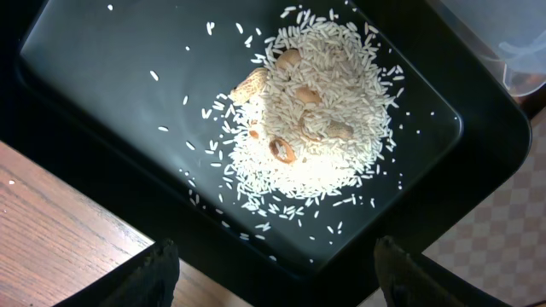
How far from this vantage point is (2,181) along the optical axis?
0.191 m

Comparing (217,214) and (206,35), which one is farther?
(217,214)

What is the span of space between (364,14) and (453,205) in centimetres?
12.7

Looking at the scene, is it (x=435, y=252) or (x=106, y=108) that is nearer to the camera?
(x=106, y=108)

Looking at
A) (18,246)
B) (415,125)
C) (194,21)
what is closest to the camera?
(194,21)

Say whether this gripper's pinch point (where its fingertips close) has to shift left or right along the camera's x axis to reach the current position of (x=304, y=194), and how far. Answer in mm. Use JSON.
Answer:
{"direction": "right", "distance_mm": 21}

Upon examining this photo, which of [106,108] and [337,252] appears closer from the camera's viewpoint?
[106,108]

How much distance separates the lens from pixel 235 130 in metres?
0.180

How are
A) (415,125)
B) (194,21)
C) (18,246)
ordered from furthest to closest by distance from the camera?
(18,246) → (415,125) → (194,21)

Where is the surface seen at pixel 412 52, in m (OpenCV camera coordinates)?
(0.082, -0.060, 0.164)

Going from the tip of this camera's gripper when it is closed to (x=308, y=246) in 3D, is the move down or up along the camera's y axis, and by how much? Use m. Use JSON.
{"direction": "down", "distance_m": 0.036}

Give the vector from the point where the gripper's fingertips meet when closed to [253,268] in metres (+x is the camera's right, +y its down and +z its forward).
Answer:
(-0.014, 0.048, 0.103)

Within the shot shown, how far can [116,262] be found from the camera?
21.3cm

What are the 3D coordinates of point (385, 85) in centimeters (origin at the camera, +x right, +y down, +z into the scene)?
(6.9, -4.3, 17.3)

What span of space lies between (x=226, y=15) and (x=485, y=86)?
14.7cm

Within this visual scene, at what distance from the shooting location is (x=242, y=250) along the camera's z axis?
202 millimetres

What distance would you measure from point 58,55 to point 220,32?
100 millimetres

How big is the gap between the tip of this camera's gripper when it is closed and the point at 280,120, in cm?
9.4

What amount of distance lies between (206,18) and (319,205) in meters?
0.141

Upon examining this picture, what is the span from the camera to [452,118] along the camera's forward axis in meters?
0.181

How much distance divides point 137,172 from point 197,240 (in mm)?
61

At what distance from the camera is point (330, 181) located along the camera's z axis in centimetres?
19.0

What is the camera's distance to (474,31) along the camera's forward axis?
0.162 m

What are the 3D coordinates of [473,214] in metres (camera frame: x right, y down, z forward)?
(0.146, 0.045, 0.202)

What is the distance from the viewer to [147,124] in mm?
180

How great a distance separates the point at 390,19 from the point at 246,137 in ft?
0.355

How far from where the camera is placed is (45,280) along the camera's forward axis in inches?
8.56
